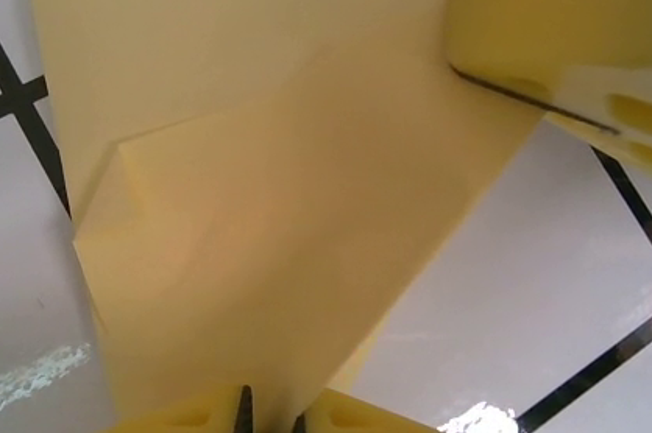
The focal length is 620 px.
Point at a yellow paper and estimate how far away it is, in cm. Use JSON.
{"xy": [276, 148], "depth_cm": 10.7}
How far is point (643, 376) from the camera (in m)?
0.123
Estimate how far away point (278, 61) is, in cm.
11.0
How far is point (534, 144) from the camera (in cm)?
12.8
